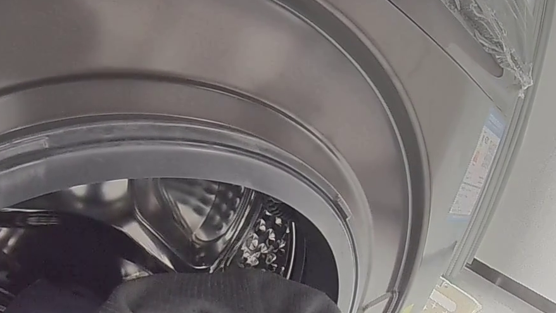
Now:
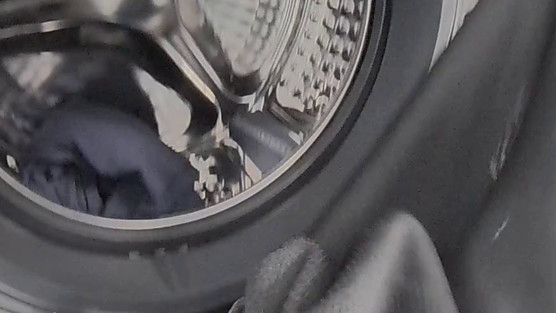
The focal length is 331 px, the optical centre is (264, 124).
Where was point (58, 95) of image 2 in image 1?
[25, 262]
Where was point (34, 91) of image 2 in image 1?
[7, 252]
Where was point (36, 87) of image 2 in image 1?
[8, 248]
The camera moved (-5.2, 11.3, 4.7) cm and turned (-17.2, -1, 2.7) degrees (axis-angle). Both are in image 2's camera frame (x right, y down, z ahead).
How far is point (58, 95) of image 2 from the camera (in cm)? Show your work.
Same point in image 1: (25, 262)
Lens distortion: too large to triangulate
Estimated depth: about 36.7 cm
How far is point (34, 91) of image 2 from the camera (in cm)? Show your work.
Same point in image 1: (7, 252)
Lens distortion: too large to triangulate
Estimated depth: about 34.9 cm
